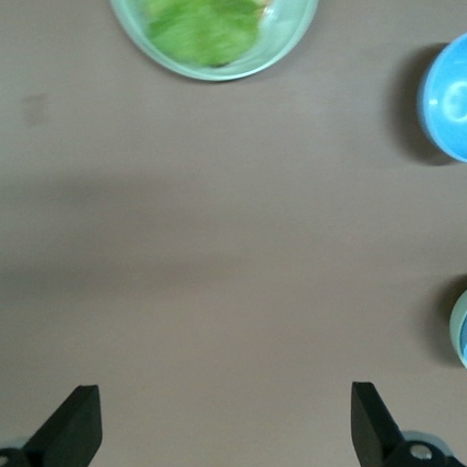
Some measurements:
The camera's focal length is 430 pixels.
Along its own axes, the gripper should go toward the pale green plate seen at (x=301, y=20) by 5.7 cm right and 25.2 cm up.
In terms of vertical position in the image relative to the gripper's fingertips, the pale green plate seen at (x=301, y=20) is further up.
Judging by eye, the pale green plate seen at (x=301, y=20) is 42.7 cm from the camera.
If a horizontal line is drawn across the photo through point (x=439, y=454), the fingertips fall above it.
